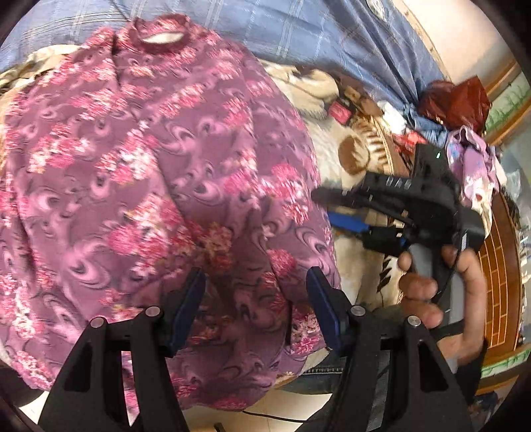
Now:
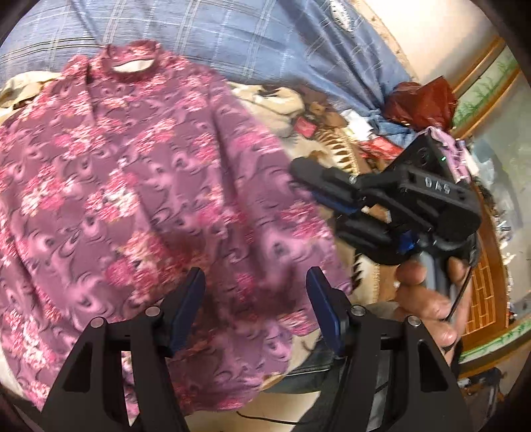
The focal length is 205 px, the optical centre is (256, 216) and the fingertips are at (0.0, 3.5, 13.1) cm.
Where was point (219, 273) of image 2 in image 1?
[241, 250]
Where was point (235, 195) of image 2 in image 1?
[269, 165]
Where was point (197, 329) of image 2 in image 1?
[207, 314]
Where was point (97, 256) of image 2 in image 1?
[102, 219]
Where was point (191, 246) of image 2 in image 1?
[211, 217]
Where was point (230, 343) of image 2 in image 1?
[244, 334]
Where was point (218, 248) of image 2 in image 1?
[245, 220]
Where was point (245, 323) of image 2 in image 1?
[266, 312]
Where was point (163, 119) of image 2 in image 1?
[191, 84]
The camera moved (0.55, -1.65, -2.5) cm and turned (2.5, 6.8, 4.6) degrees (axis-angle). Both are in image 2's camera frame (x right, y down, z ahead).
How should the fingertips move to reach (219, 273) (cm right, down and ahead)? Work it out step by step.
In image 1: (241, 250)
Lens distortion: too large to triangulate
Depth by eye: about 17.7 cm
Right of the camera: about -3.4 cm
Down from the camera: about 5.1 cm
From the fingertips = (right, down, depth) - fingertips = (-3.4, 5.1, 17.7) - (0.0, 3.5, 13.1) = (-3.4, 1.6, 4.6) cm
Would closing now pinch that exact spot? no
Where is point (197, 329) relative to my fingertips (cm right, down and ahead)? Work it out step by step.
In image 1: (207, 314)
Lens distortion: too large to triangulate
Depth by eye: about 14.9 cm
Right of the camera: about -5.0 cm
Down from the camera: about 9.5 cm
From the fingertips = (right, down, depth) - fingertips = (-5.0, 9.5, 14.9) - (0.0, 3.5, 13.1) = (-5.0, 6.0, 1.8) cm
Would closing now pinch that exact spot? no
